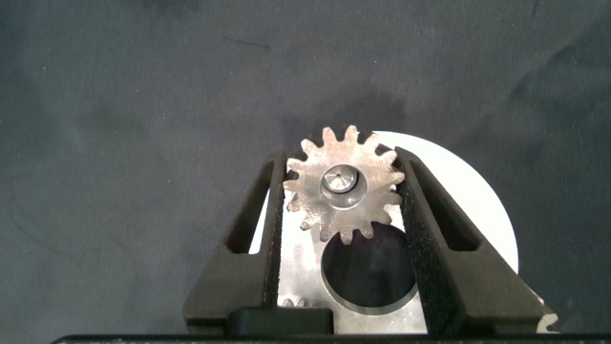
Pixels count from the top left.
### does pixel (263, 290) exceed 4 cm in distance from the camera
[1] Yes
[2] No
[1] Yes

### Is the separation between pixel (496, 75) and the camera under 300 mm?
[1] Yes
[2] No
[1] Yes

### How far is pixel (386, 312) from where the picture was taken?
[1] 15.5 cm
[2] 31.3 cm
[1] 15.5 cm

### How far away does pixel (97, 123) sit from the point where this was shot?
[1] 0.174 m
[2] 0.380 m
[1] 0.174 m

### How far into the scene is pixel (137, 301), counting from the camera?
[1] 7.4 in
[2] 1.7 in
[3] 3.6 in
[1] 7.4 in

